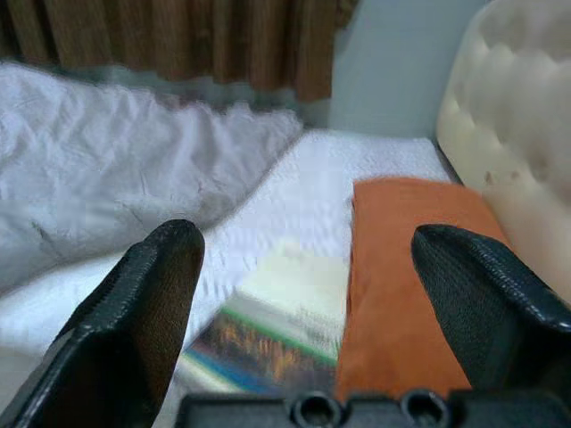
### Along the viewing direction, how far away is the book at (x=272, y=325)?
46 cm

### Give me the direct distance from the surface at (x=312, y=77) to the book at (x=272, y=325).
79 cm

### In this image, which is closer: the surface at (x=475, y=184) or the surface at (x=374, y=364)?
the surface at (x=374, y=364)

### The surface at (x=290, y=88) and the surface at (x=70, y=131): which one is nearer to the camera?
the surface at (x=70, y=131)

